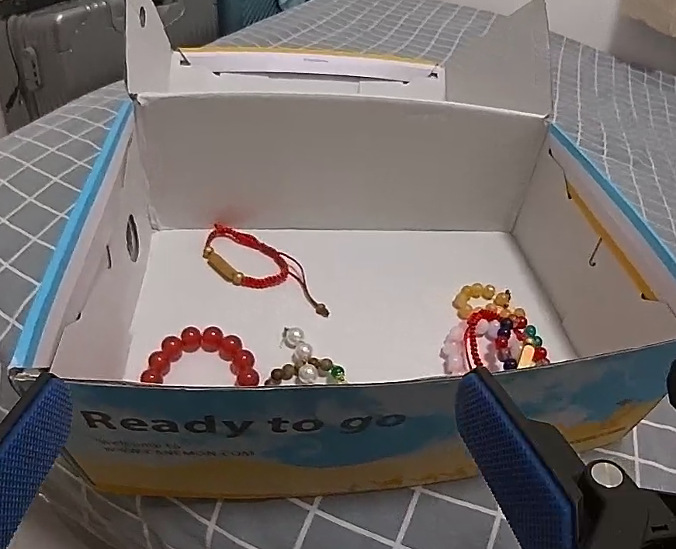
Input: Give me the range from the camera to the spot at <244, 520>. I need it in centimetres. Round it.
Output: The camera is 23 cm from the spot at <244, 520>.
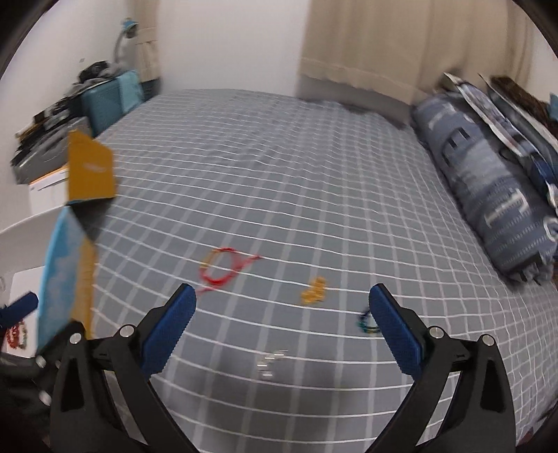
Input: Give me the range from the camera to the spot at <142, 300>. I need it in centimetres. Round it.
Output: The camera is 25 cm from the spot at <142, 300>.
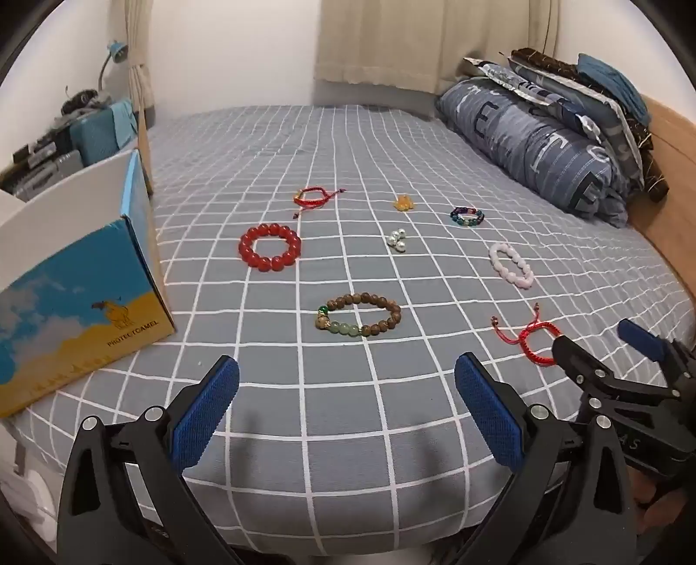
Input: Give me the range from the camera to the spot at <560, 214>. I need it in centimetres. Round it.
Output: The camera is 49 cm from the spot at <560, 214>.
